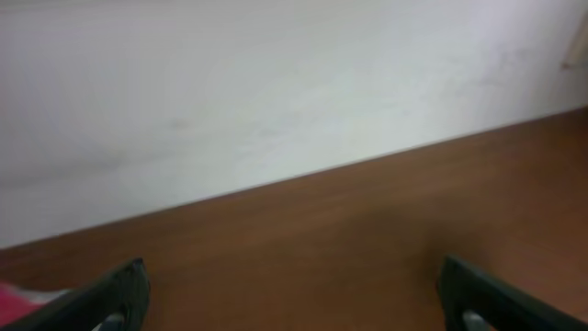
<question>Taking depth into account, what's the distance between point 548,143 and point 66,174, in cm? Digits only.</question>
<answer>97.9</answer>
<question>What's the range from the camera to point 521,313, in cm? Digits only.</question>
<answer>6.1</answer>
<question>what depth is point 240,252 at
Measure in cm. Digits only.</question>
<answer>48.7</answer>
